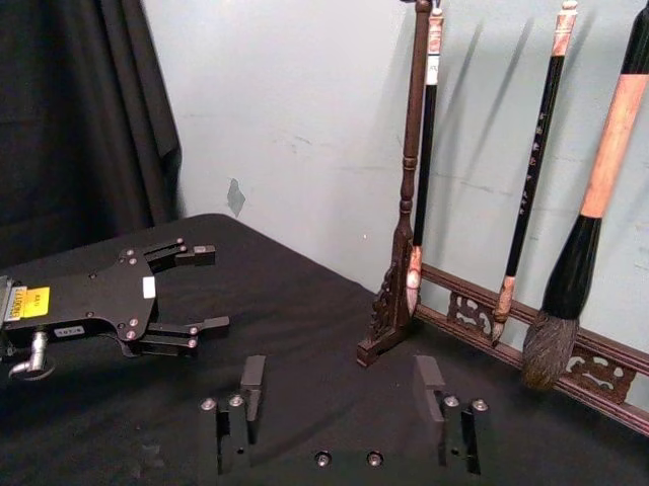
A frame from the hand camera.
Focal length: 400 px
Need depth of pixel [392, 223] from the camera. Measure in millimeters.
484 mm.
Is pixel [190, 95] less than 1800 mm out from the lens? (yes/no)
Yes.
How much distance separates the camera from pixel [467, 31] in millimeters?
339 mm.
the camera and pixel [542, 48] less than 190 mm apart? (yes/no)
No.
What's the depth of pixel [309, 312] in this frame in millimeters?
499 mm.
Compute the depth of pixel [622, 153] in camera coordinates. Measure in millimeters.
226 mm.
